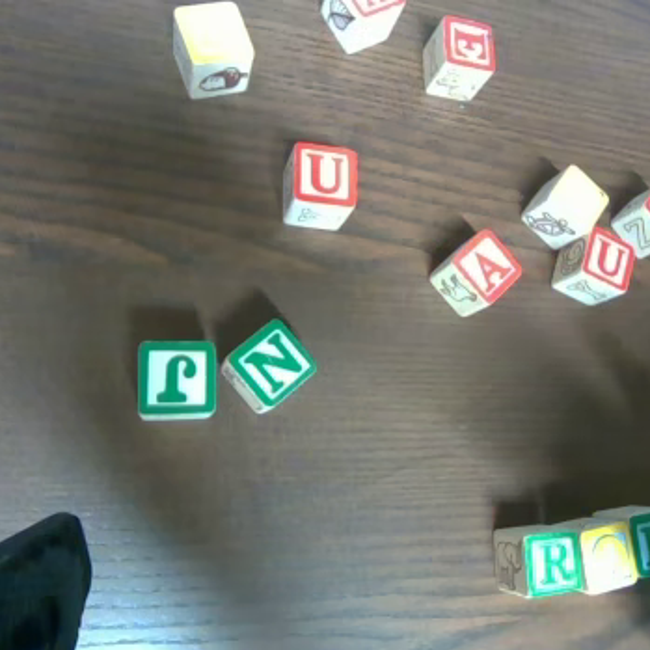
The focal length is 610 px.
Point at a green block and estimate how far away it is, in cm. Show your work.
Position in the image: (176, 364)
Edges: (138, 380), (215, 380)
Apparent span = 215 − 138 = 77 px
Real span ≈ 3.0 cm
Depth = focal length × real span / apparent span = 610 × 3.0 / 77 = 23.8 cm
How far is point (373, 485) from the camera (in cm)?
29.7
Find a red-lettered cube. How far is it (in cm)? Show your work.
Position in the image: (321, 179)
Edges: (320, 146), (320, 228)
Apparent span = 228 − 146 = 82 px
Real span ≈ 3.9 cm
Depth = focal length × real span / apparent span = 610 × 3.9 / 82 = 29.0 cm
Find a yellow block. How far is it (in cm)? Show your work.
Position in the image: (216, 43)
Edges: (181, 34), (246, 31)
Apparent span = √((246 − 181)² + (34 − 31)²) = 65 px
Real span ≈ 3.0 cm
Depth = focal length × real span / apparent span = 610 × 3.0 / 65 = 28.2 cm
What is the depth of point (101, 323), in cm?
27.1
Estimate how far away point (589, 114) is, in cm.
39.1
